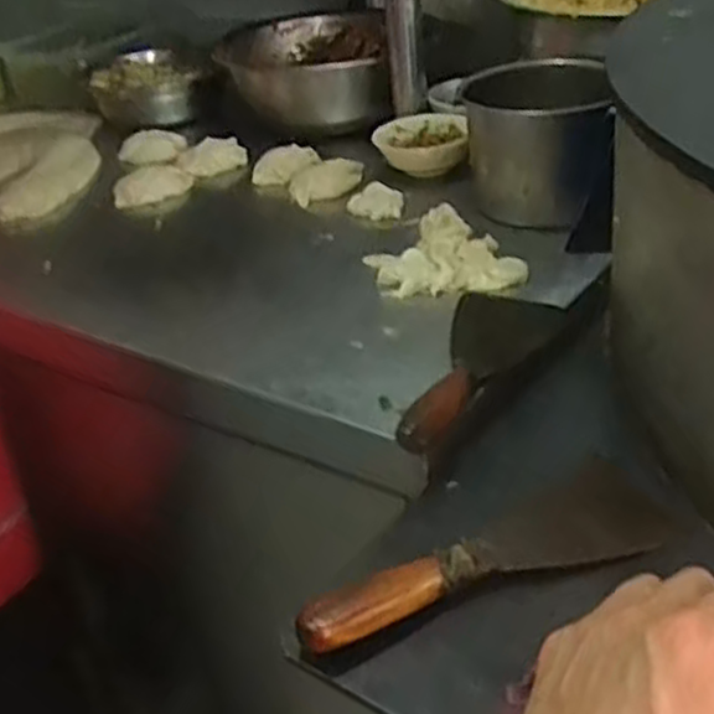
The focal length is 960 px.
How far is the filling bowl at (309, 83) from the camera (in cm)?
107.8
